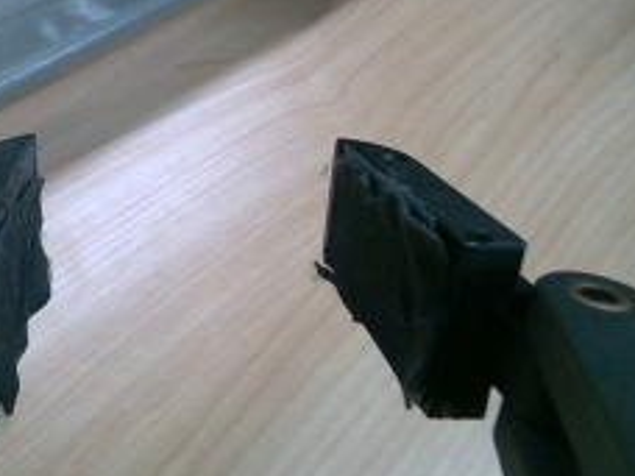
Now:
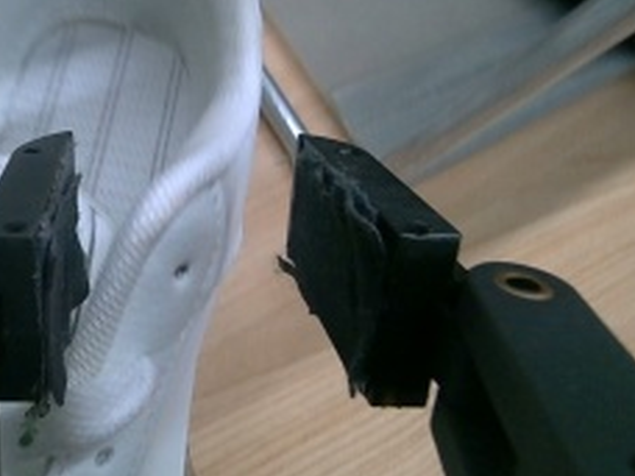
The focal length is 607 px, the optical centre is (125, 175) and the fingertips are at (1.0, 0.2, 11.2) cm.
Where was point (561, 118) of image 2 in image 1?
[169, 27]
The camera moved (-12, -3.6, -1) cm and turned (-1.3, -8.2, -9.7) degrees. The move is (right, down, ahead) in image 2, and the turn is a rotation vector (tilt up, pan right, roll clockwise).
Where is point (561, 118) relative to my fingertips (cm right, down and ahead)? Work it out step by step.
Same point in image 1: (169, 27)
Lens distortion: small
Without the rotation = (169, 27) rotated by (1.3, 8.2, 9.7) degrees = (284, 26)
Parallax in x = 284 - 561 = -277 px
Pixels from centre = 284 - 125 = 159 px
Depth = (focal length × move right - pixels from centre × move ahead) / parallax = (607 × (-12) - 159 × (-1)) / (-277) = (-7284 - (-159)) / (-277) = -7125 / (-277) = 25.7 cm
Right of the camera ≈ 18.7 cm
Down from the camera ≈ -2.5 cm
Offset = (right, down, depth) - fingertips = (18.7, -2.5, 25.7) - (1.0, 0.2, 11.2) = (17.7, -2.7, 14.5) cm
Between the fingers? no
